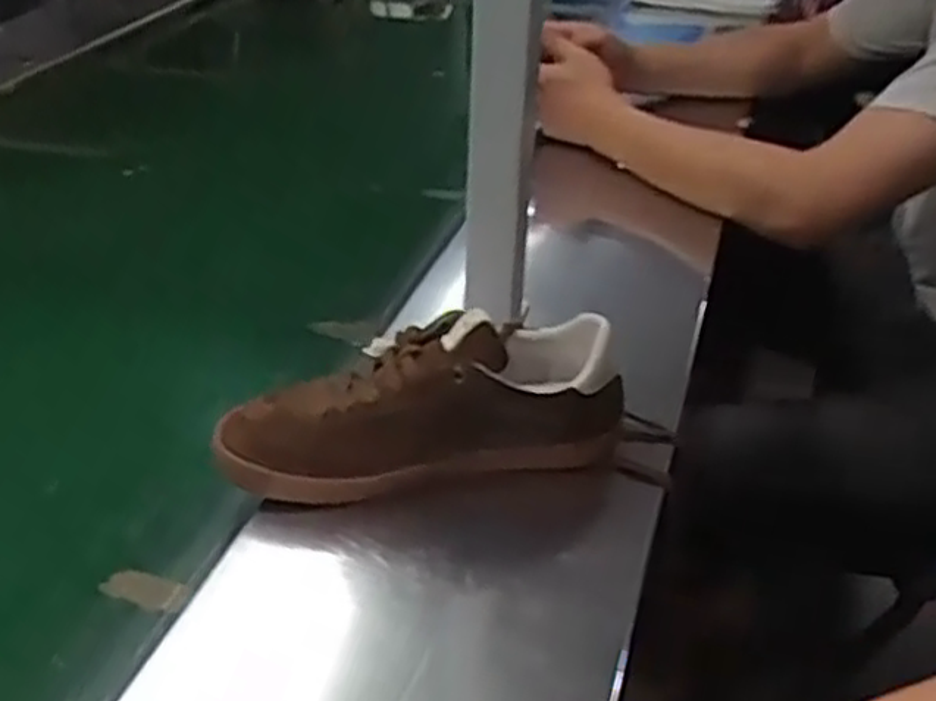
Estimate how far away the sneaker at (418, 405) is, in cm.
62.5
